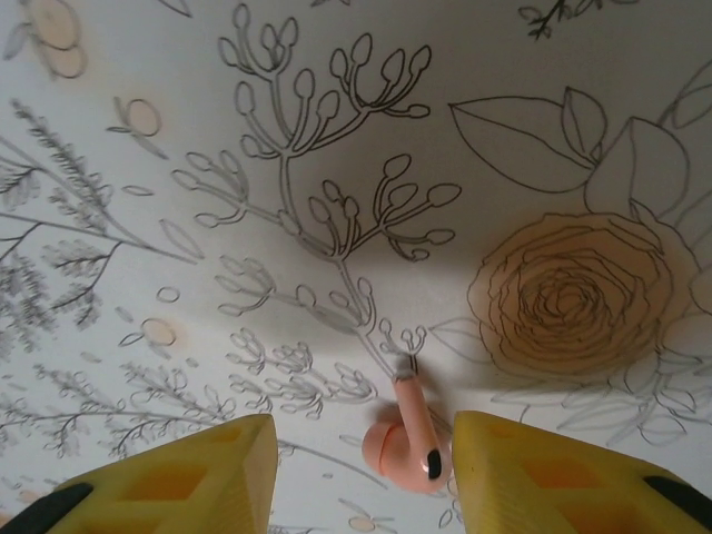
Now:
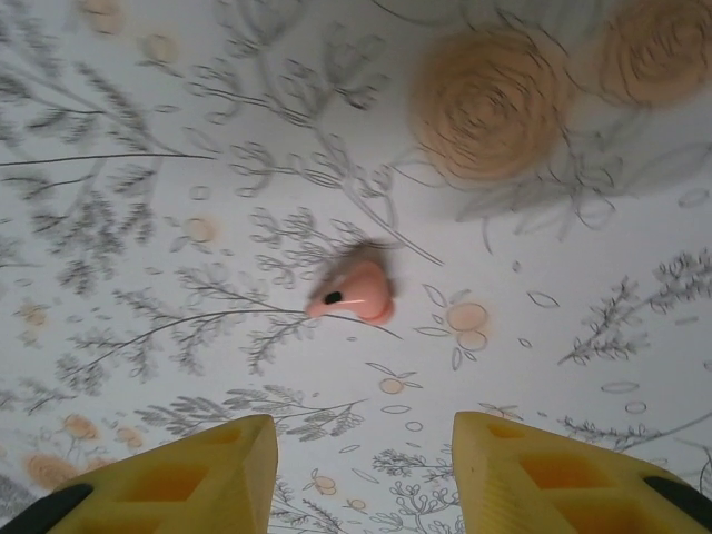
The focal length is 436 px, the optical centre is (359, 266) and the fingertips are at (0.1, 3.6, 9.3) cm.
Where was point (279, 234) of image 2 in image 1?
[264, 361]
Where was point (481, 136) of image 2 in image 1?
[553, 326]
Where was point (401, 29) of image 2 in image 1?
[491, 185]
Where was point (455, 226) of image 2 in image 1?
[488, 406]
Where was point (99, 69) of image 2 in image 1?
[46, 118]
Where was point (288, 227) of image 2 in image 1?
[277, 357]
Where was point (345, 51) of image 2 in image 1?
[405, 189]
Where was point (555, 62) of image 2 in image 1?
[680, 274]
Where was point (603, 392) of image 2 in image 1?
out of view
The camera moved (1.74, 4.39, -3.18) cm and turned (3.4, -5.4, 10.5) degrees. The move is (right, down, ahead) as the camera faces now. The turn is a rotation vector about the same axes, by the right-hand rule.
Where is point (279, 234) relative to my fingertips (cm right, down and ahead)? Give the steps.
Match in image 1: (264, 361)
Lens distortion: small
With the camera's turn undone = (264, 361) rotated by (-3.4, 5.4, -10.5) degrees = (326, 399)
Disparity in y = 399 - 234 = 165 px
Pixels from centre = 399 - 266 = 133 px
Depth = (focal length * move down - pixels from centre * move ahead) / disparity = (436 * 4.39 - 133 * (-3.18)) / 165 = (1914.04 - (-422.94)) / 165 = 2336.98 / 165 = 14.2 cm
Right of the camera = (x - centre x) * depth / focal length = (279 - 359) * 14.2 / 436 = -2.6 cm
Down from the camera = (y - centre y) * depth / focal length = (234 - 266) * 14.2 / 436 = -1.0 cm
Offset = (right, down, depth) - fingertips = (-2.6, -1.0, 14.2) - (0.1, 3.6, 9.3) = (-2.7, -4.6, 4.9) cm
Would the fingertips close on that exact spot? no
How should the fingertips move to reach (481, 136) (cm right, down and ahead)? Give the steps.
Match in image 1: (553, 326)
Lens distortion: small
With the camera's turn undone = (553, 326) rotated by (-3.4, 5.4, -10.5) degrees = (617, 314)
Disparity in y = 314 - 136 = 178 px
Pixels from centre = 314 - 266 = 48 px
Depth = (focal length * move down - pixels from centre * move ahead) / disparity = (436 * 4.39 - 48 * (-3.18)) / 178 = (1914.04 - (-152.64)) / 178 = 2066.68 / 178 = 11.6 cm
Right of the camera = (x - centre x) * depth / focal length = (481 - 359) * 11.6 / 436 = 3.2 cm
Down from the camera = (y - centre y) * depth / focal length = (136 - 266) * 11.6 / 436 = -3.5 cm
Offset = (right, down, depth) - fingertips = (3.2, -3.5, 11.6) - (0.1, 3.6, 9.3) = (3.1, -7.1, 2.3) cm
Would the fingertips close on that exact spot? no
